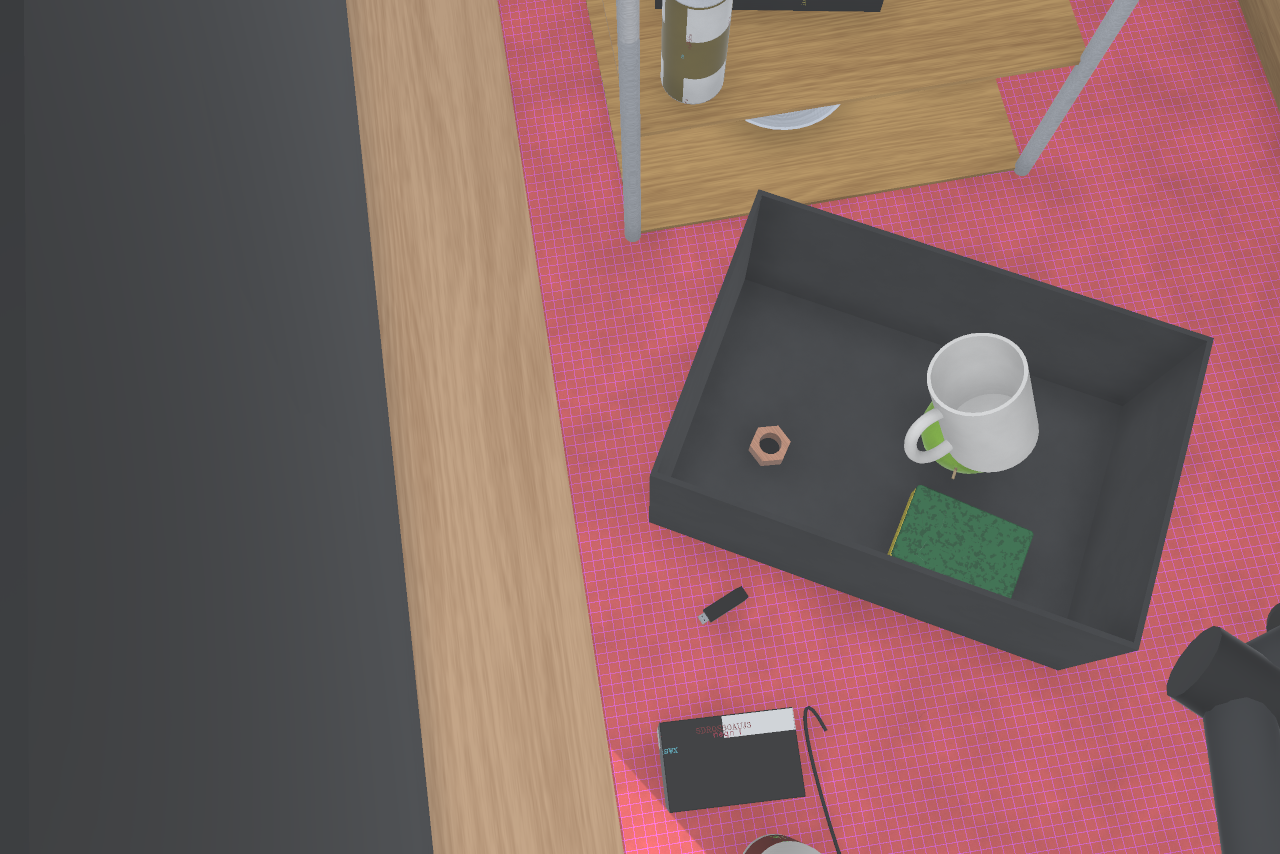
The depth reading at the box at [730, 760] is 82.2 centimetres.
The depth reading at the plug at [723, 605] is 100.6 centimetres.
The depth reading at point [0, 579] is 59.4 centimetres.
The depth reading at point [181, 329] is 88.4 centimetres.
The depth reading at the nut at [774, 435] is 104.5 centimetres.
